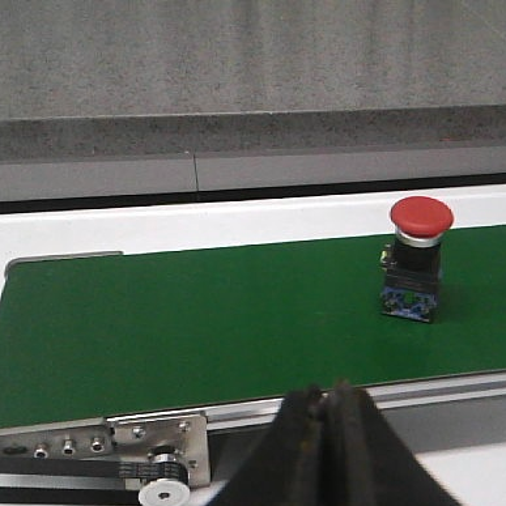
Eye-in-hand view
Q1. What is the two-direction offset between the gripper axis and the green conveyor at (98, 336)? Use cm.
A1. left 13.7 cm, down 9.8 cm

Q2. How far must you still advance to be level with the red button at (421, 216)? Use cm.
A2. about 28.7 cm

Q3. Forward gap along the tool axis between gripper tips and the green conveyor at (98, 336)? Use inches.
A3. about 10.7 in

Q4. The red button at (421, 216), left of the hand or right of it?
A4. right

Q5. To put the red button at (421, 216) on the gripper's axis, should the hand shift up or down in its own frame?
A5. down

